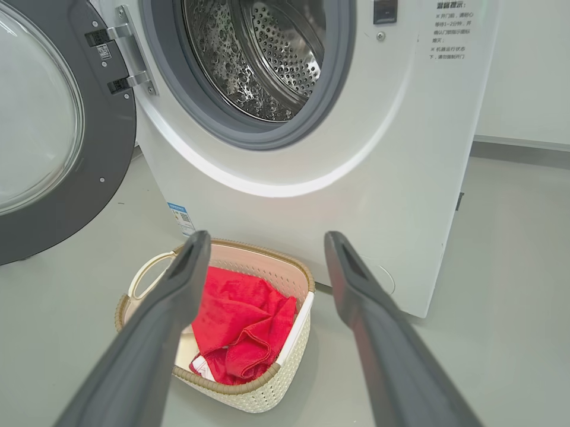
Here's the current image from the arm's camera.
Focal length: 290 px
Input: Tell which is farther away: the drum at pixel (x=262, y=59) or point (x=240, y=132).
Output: the drum at pixel (x=262, y=59)
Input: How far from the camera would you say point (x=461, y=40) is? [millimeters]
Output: 281 mm
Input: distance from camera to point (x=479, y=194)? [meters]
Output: 0.829 m
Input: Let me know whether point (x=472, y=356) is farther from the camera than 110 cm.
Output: no
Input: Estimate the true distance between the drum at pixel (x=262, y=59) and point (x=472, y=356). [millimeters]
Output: 810 mm
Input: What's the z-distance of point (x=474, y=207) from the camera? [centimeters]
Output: 78.3 cm
